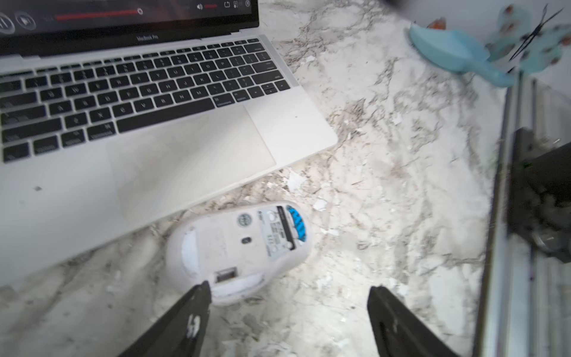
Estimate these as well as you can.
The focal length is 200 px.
Tip to tip, the white mouse at 236,247 measures about 11 cm.
The actual distance between the silver laptop at 155,104 and the trackpad at 175,164 is close to 7 cm.
